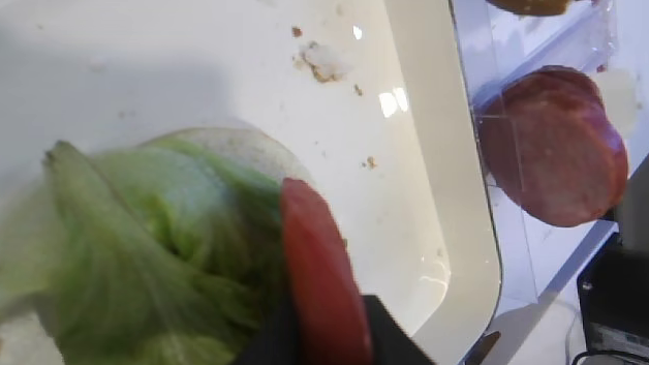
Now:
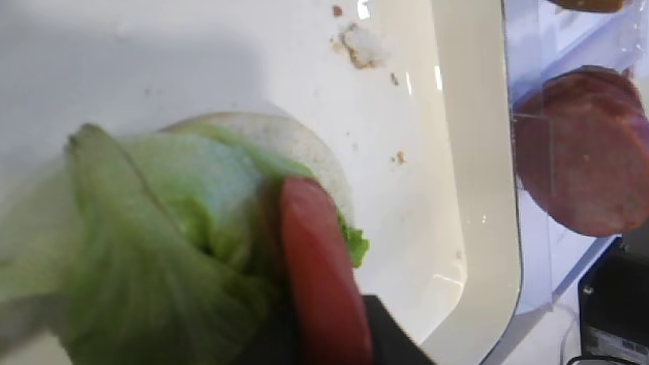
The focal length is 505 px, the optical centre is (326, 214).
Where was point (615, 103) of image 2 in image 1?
[569, 99]
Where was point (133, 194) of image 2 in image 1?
[105, 201]
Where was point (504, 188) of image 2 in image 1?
[476, 186]
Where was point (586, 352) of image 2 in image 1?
[592, 348]
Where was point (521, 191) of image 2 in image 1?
[494, 188]
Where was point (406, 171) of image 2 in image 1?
[378, 174]
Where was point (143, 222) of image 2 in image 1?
[115, 225]
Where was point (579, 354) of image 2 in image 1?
[584, 350]
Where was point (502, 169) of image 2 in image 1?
[471, 167]
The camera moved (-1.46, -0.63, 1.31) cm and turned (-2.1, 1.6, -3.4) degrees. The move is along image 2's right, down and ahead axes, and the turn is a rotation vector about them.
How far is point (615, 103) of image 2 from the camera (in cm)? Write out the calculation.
Match in image 1: (569, 99)
Lens distortion: small
With the camera's turn undone = (569, 99) rotated by (2.1, -1.6, 3.4) degrees = (561, 95)
Shift in x = 561 − 615 = -54 px
Pixels from centre = 561 − 326 = 235 px
Depth = (focal length × move right − pixels from centre × move ahead) ÷ shift = (505 × (-1.46) − 235 × 1.31) ÷ (-54) = (-737.3 − 307.85) ÷ (-54) = -1045.15 ÷ (-54) = 19.4 cm
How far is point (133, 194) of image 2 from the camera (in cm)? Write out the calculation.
Match in image 1: (105, 201)
Lens distortion: small
With the camera's turn undone = (105, 201) rotated by (2.1, -1.6, 3.4) degrees = (89, 168)
Shift in x = 89 − 133 = -44 px
Pixels from centre = 89 − 326 = -237 px
Depth = (focal length × move right − pixels from centre × move ahead) ÷ shift = (505 × (-1.46) − (-237) × 1.31) ÷ (-44) = (-737.3 − (-310.47)) ÷ (-44) = -426.83 ÷ (-44) = 9.7 cm
